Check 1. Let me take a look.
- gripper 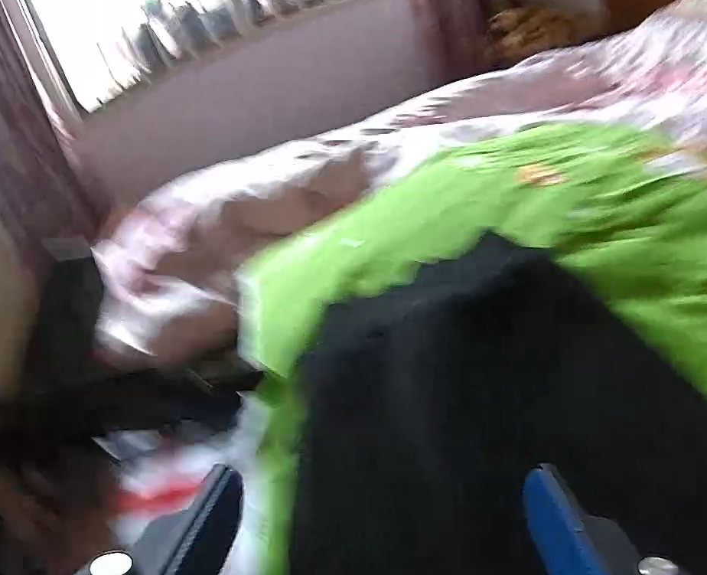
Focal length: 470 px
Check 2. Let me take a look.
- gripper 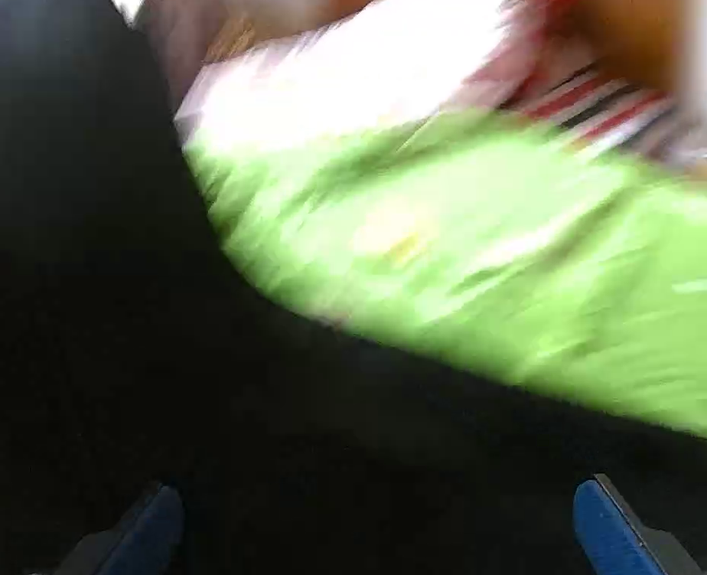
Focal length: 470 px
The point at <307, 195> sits 0.409 m from the camera.
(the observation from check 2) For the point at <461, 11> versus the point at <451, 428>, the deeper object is the point at <461, 11>.
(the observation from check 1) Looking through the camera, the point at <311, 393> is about 0.272 m away.
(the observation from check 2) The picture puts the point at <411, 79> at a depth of 1.093 m.
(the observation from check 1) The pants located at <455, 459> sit 0.200 m from the camera.
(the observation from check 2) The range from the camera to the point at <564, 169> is 0.416 m.
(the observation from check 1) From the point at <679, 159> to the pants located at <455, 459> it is 0.354 m.
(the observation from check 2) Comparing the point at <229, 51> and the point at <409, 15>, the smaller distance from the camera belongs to the point at <409, 15>.
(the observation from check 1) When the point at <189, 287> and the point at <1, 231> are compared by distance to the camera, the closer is the point at <189, 287>.
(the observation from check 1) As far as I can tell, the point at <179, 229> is 0.734 m from the camera.
